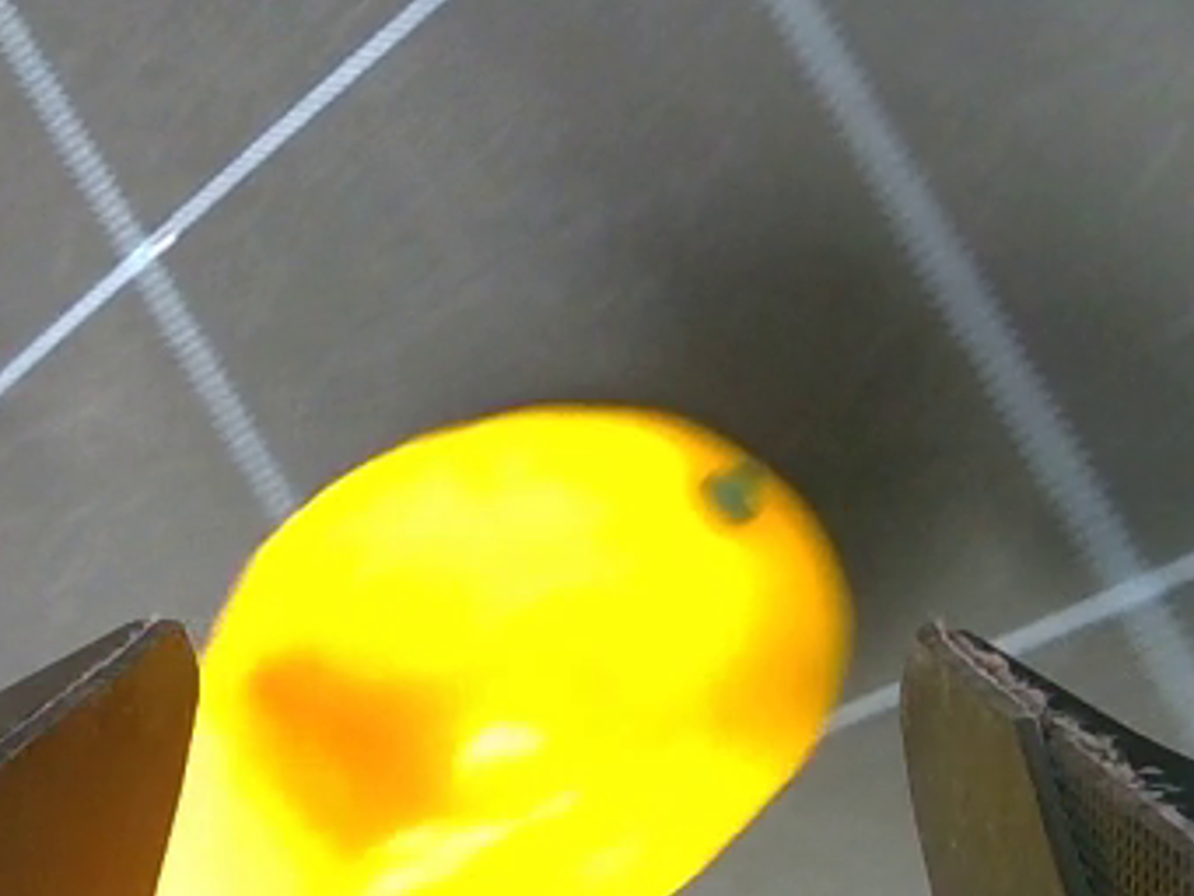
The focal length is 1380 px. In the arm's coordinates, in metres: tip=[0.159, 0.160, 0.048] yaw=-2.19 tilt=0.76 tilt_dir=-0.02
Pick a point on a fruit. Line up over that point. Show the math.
Fruit: pixel (537, 652)
Spot straight below the gripper: (543, 675)
Offset right in the picture ≈ 0.002 m
Offset up in the picture ≈ 0.005 m
Picture right, in the arm's axes = (cos(yaw), sin(yaw)) = (cos(-2.19), sin(-2.19)) = (-0.580, -0.814)
Picture up, in the arm's axes = (-sin(yaw), cos(yaw)) = (0.814, -0.580)
Move = offset right * picture right + offset up * picture up = 0.002 * (-0.580, -0.814) + 0.005 * (0.814, -0.580) = (0.003, -0.005) m
Goal = tip + move = (0.159, 0.160) + (0.003, -0.005) = (0.162, 0.155) m
Length of the move = sqrt(0.003^2 + (-0.005)^2) = 0.006 m
Lined up before moving (within 0.02 m)? 0.006 < 0.02, so yes
